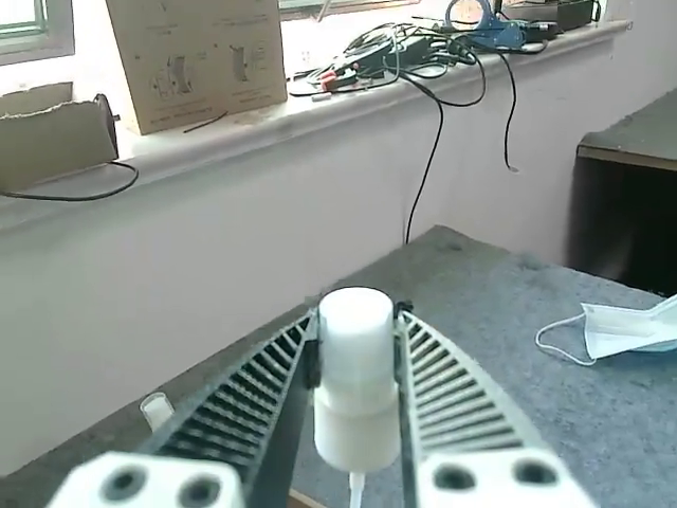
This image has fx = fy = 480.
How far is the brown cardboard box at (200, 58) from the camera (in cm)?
54.0
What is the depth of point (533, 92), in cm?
92.1
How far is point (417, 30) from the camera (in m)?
0.75
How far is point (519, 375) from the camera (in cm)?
51.1
